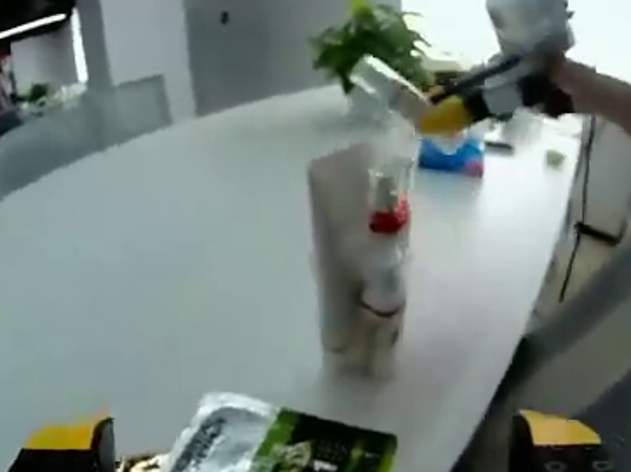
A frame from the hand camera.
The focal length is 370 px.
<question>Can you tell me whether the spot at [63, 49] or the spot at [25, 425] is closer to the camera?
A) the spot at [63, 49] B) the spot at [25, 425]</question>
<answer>B</answer>
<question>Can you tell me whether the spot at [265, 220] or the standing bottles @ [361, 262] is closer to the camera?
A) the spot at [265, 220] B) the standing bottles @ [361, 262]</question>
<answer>B</answer>
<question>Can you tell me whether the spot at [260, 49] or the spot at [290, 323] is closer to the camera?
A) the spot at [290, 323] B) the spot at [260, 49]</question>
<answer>A</answer>
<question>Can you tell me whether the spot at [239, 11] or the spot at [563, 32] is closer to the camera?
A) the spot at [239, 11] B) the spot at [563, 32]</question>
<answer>B</answer>
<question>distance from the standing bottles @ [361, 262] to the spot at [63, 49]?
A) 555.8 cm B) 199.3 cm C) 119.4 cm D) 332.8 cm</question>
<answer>A</answer>
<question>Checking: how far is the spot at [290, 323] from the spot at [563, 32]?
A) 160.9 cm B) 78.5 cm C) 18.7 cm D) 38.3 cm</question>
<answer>D</answer>
